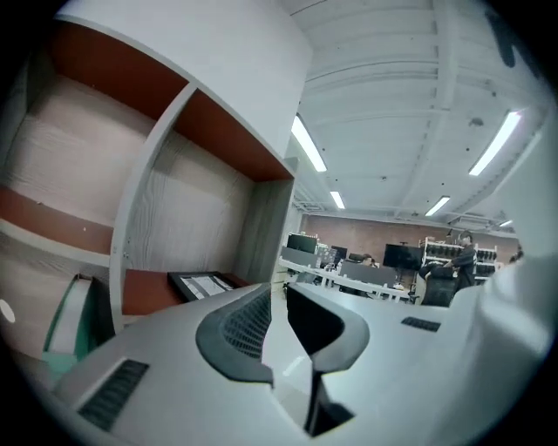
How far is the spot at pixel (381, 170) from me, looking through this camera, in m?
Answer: 2.139 m
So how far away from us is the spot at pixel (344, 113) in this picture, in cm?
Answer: 131.8 cm
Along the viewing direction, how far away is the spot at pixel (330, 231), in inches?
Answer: 180.9 in
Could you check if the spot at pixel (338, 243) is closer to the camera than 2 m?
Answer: no
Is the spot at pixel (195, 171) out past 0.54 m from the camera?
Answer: no
